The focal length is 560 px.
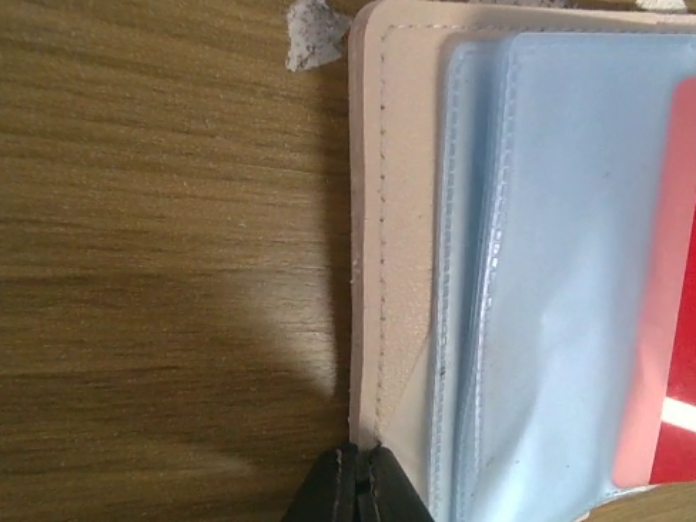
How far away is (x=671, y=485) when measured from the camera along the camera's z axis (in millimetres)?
142

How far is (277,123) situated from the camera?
75mm

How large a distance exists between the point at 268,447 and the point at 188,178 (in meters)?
0.044

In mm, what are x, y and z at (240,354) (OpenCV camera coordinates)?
(-16, 14, 82)

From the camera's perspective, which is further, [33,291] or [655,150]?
[655,150]

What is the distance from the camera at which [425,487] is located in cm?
9.8

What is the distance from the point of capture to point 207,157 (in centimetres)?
7.3

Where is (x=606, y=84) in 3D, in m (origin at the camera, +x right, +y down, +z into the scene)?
(0.041, -0.028, 0.090)

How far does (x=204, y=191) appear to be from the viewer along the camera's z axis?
74 mm

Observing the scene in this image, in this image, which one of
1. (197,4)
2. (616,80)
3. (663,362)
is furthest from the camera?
(663,362)

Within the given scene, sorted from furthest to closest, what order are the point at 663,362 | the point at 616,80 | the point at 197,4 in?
the point at 663,362 → the point at 616,80 → the point at 197,4

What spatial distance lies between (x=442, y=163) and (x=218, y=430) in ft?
0.171

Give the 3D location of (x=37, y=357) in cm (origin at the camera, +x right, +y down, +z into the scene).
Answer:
(-4.0, 1.2, 7.1)

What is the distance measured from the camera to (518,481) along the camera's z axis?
10.6cm

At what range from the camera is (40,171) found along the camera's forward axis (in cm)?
6.5

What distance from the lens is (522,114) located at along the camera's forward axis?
0.278 feet

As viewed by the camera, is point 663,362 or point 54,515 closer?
point 54,515

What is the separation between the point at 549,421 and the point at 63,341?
0.280 feet

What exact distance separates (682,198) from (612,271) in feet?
0.062

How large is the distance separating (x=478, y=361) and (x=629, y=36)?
0.058 metres

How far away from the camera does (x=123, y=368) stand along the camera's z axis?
0.075 metres

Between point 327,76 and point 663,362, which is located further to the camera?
point 663,362

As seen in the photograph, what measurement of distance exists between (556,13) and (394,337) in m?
0.056
